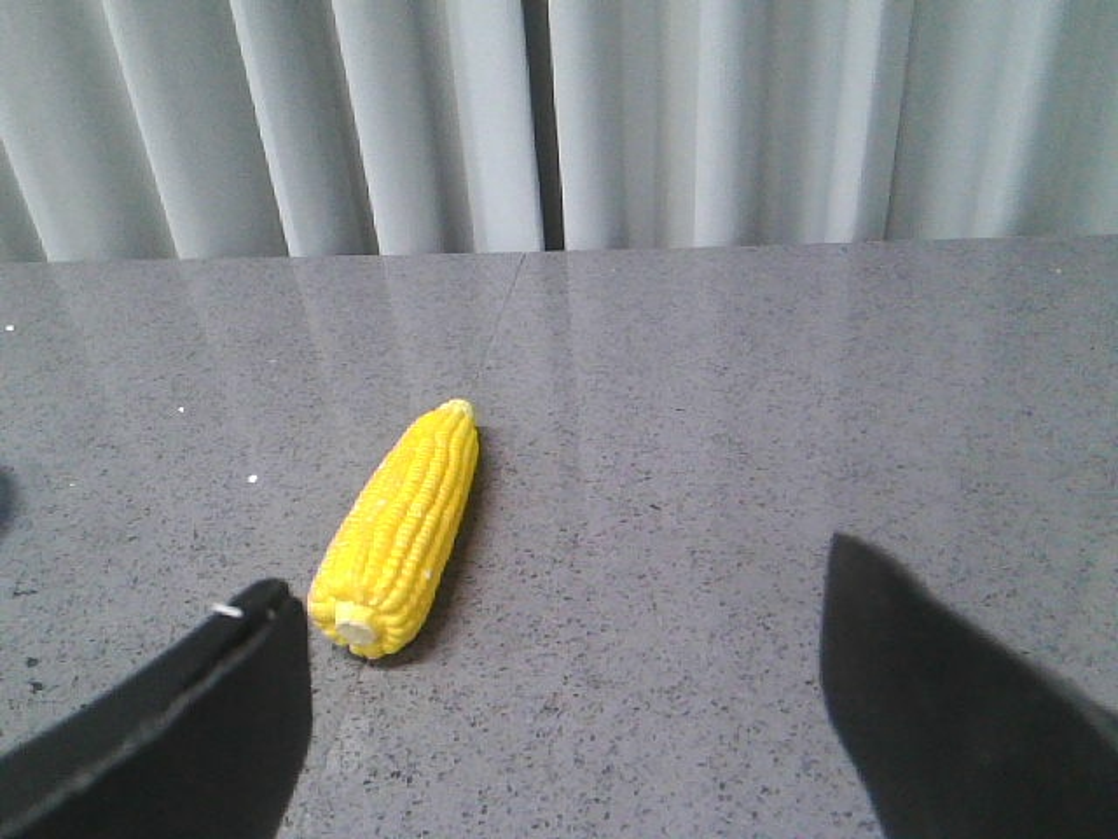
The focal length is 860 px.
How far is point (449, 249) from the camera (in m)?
0.819
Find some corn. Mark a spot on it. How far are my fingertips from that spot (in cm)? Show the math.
Where the fingertips would meet: at (575, 635), depth ≈ 11.7 cm
Corn: at (371, 598), depth ≈ 35.1 cm
Ahead = object depth - fingertip depth = 35.1 - 11.7 = 23.4 cm
Right of the fingertips ≈ -7.7 cm
Down from the fingertips ≈ 4.9 cm
Distance = sqrt(ahead^2 + right^2 + down^2) = sqrt(23.4^2 + (-7.7)^2 + 4.9^2) = 25.1 cm
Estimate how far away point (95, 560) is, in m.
0.441
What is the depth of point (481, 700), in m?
0.351
